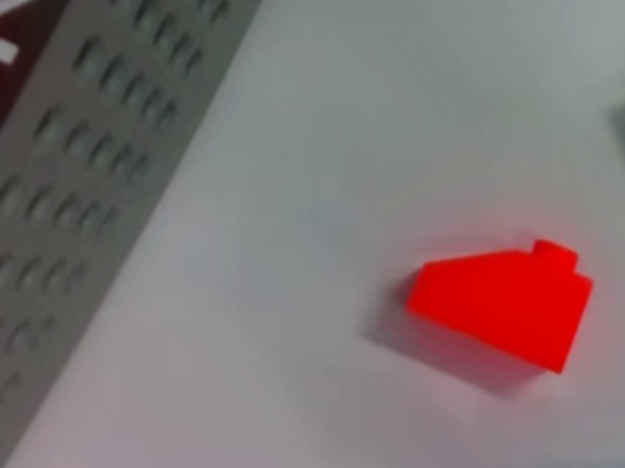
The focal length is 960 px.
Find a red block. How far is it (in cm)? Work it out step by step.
Location: (517, 302)
Edges: (439, 260), (580, 318)
Size in the image = sqrt((580 - 439)^2 + (318 - 260)^2) = 152 px
Actual size ≈ 2.9 cm
Depth = focal length * actual size / size in the image = 960 * 2.9 / 152 = 18.3 cm
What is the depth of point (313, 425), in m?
0.195
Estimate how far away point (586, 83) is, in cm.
20.7
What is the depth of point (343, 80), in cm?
20.8
